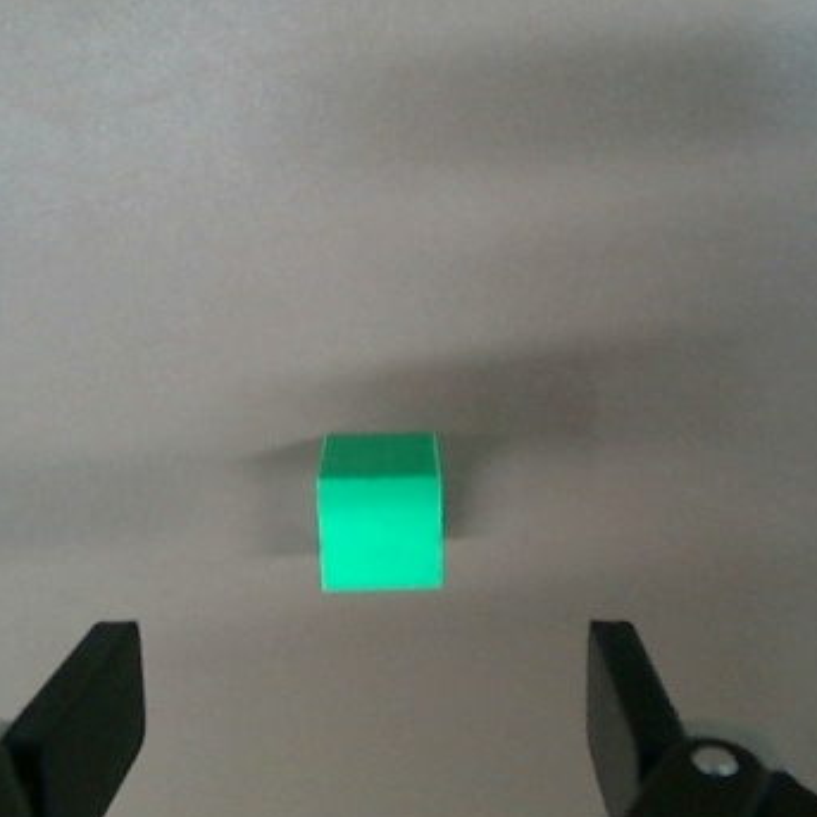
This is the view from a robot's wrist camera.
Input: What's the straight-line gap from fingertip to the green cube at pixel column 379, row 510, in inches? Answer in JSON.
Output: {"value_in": 3.5}
